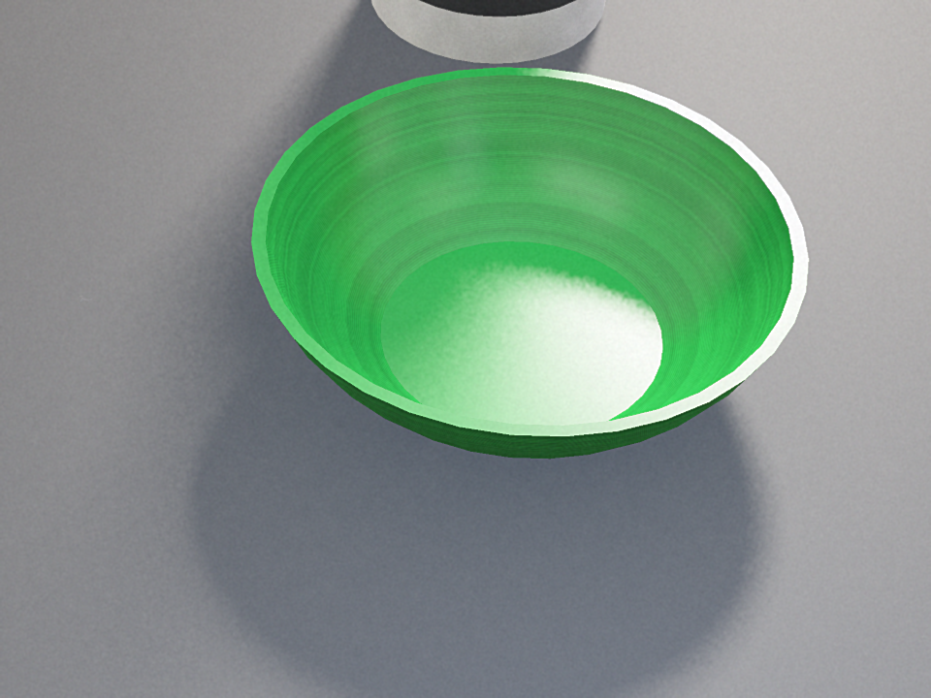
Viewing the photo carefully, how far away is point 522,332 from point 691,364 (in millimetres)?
40

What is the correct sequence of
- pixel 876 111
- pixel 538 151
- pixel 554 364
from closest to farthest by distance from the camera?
pixel 554 364, pixel 538 151, pixel 876 111

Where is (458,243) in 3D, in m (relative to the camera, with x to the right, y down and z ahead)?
(-0.002, -0.025, 0.502)

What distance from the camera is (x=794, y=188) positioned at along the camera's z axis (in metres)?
0.530

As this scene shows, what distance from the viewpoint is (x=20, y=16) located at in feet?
1.859

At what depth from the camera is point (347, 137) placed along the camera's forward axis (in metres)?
0.489

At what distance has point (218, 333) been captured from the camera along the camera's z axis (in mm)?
483

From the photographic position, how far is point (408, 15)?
1.839 feet

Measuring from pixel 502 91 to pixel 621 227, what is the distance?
0.140 feet

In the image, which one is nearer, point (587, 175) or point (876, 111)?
point (587, 175)

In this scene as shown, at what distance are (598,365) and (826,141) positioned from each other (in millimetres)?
109

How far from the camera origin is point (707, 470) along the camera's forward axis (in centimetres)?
45.9

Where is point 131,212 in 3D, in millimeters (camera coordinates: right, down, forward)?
(-81, -33, 512)

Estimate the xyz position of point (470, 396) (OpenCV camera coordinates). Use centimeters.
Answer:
(0.1, 1.1, 46.6)

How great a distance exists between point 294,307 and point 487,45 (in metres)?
0.133

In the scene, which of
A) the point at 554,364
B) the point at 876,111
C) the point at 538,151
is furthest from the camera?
the point at 876,111

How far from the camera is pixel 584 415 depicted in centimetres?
46.4

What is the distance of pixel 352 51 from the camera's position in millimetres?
562

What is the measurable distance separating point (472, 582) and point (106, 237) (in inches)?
5.31

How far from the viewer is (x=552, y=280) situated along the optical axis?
0.495 meters

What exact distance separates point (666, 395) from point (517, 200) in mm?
70

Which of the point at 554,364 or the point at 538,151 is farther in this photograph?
the point at 538,151
